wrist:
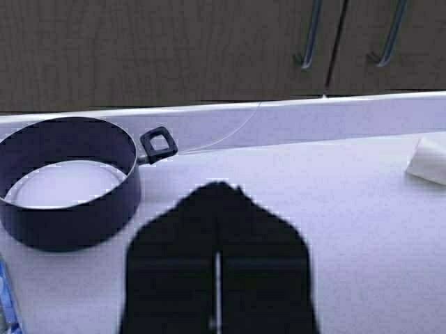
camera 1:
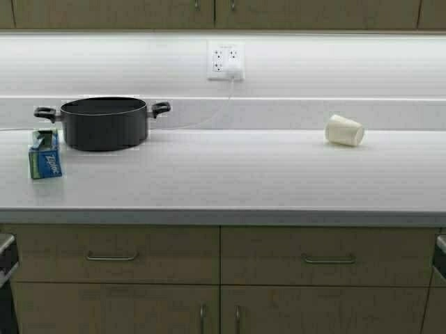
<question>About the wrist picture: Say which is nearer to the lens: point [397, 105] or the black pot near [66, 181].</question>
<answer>the black pot near [66, 181]</answer>
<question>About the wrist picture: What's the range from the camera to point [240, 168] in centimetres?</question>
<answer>82.1 cm</answer>
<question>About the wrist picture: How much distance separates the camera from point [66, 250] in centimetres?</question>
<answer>65.7 cm</answer>
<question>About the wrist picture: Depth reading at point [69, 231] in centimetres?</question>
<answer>63.5 cm</answer>
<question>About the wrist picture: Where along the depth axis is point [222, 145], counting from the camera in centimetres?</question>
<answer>86.4 cm</answer>
